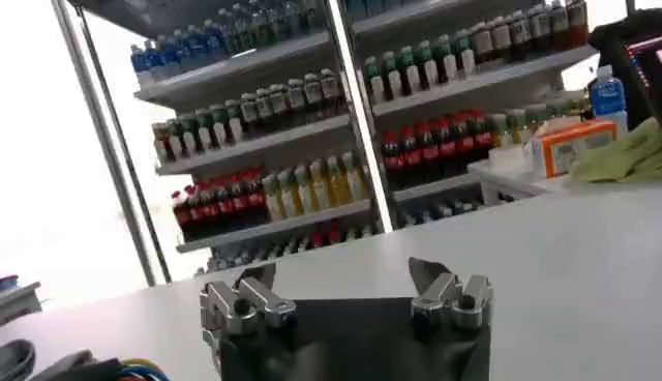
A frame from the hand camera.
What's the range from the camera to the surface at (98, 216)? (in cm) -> The camera is 229.3 cm from the surface at (98, 216).
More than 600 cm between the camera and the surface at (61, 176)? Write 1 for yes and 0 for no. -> 0
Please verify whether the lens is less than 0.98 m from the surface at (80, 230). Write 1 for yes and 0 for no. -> 0
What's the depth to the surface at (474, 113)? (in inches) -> It's about 55.4 in away.
